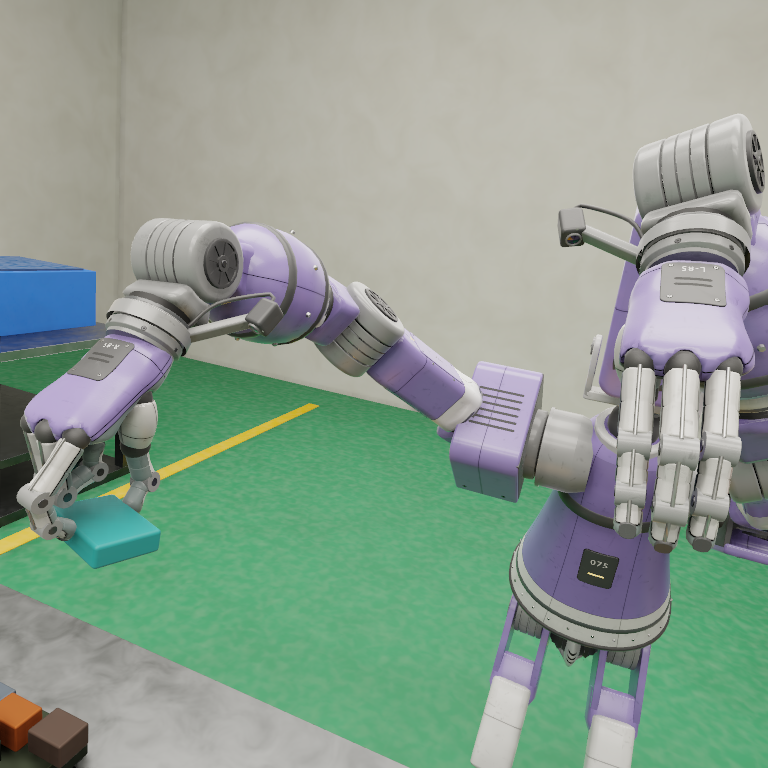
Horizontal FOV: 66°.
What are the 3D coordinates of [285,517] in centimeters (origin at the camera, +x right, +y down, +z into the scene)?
(-51.5, 69.7, 309.0)

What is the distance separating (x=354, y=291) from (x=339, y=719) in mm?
1646

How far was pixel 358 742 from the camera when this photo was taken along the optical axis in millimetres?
1792

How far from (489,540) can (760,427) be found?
2779mm

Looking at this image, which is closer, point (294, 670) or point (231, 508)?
point (294, 670)

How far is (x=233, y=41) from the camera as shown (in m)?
5.264

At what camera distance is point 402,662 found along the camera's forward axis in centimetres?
215.2

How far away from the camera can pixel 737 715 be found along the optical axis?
2107 millimetres

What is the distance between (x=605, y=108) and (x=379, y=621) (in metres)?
3.873

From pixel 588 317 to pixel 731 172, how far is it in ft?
14.603

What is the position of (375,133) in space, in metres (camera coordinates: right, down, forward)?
(-0.071, -2.094, 4.943)

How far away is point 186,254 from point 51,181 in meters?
5.884

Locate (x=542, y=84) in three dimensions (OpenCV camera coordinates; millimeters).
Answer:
(1181, -2232, 4408)

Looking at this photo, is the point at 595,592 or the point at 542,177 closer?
the point at 595,592

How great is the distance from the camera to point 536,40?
4369 millimetres

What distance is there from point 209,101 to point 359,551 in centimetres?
455.0

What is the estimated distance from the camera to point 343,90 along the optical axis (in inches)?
195.93

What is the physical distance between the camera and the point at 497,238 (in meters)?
4.734

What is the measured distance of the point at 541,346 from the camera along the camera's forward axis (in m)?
4.763

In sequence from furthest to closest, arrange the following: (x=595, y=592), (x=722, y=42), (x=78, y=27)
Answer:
(x=78, y=27) → (x=722, y=42) → (x=595, y=592)

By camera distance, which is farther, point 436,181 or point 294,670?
point 436,181

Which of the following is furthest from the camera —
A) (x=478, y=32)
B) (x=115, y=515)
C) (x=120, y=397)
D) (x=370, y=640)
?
(x=478, y=32)

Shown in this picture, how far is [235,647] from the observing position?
2117 millimetres
